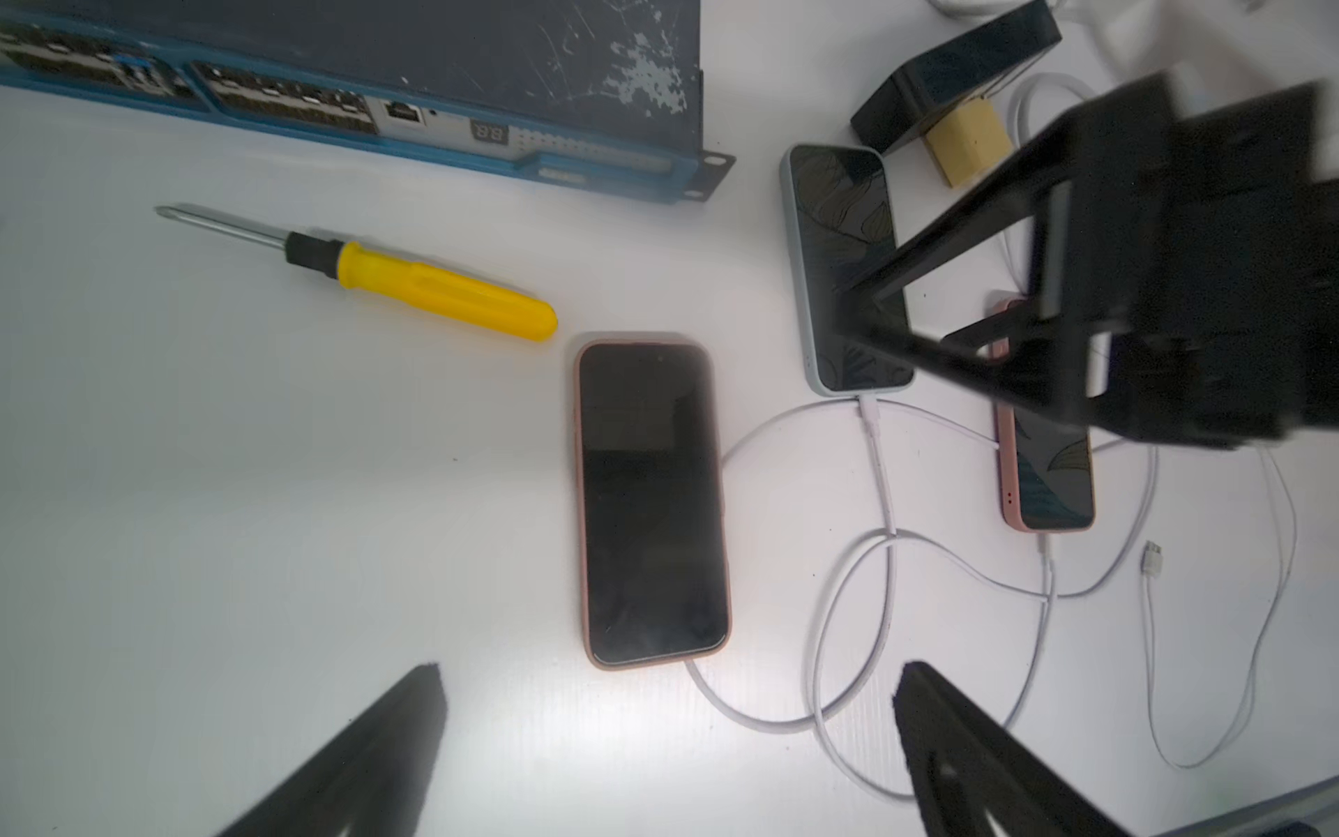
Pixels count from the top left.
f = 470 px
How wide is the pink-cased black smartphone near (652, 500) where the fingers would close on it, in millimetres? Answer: About 76 millimetres across.
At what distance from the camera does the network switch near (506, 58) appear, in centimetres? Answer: 20.5 centimetres from the camera.
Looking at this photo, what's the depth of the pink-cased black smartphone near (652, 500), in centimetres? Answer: The camera is 23.6 centimetres from the pink-cased black smartphone near (652, 500).
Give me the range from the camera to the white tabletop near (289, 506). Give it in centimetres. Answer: The white tabletop near (289, 506) sits about 19.6 centimetres away.
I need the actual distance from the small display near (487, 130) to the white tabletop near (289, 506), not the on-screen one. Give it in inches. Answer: My estimate is 7.0 inches.
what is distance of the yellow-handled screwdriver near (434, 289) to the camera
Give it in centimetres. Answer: I'd say 21.0 centimetres.
